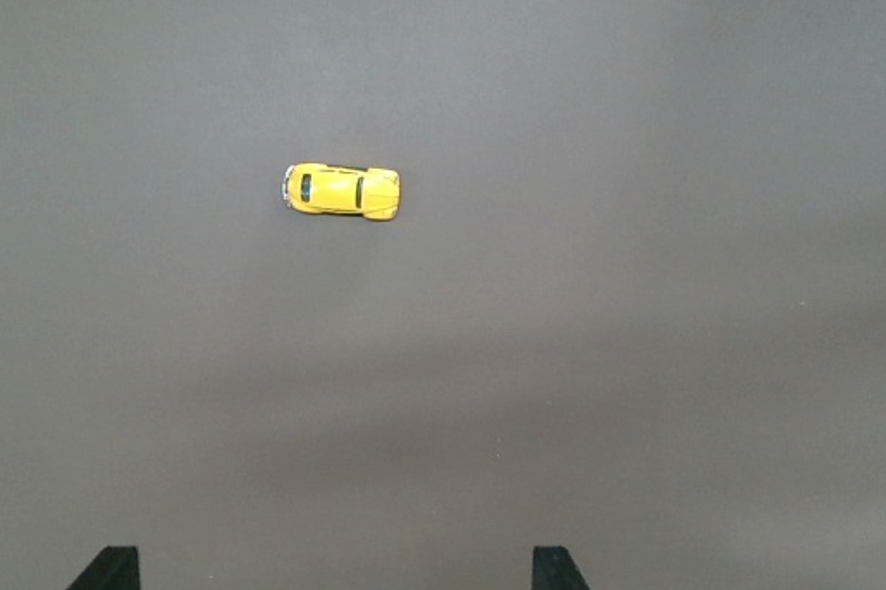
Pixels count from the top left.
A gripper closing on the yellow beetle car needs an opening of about 4.3 centimetres.
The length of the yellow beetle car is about 11.1 centimetres.
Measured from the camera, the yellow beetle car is 62.4 centimetres away.
